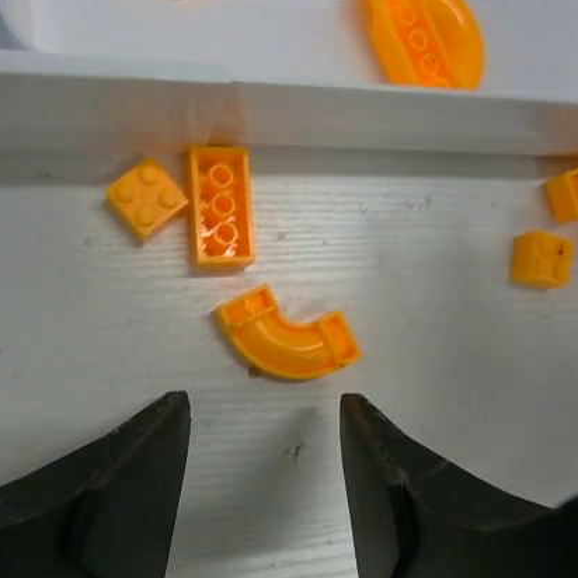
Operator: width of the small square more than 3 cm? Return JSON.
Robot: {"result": false}
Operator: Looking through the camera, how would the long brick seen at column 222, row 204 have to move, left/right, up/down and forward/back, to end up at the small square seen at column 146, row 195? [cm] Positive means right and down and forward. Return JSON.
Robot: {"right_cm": -1.9, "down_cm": -0.1, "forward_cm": -0.7}
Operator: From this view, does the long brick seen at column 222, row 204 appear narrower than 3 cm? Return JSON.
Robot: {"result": true}
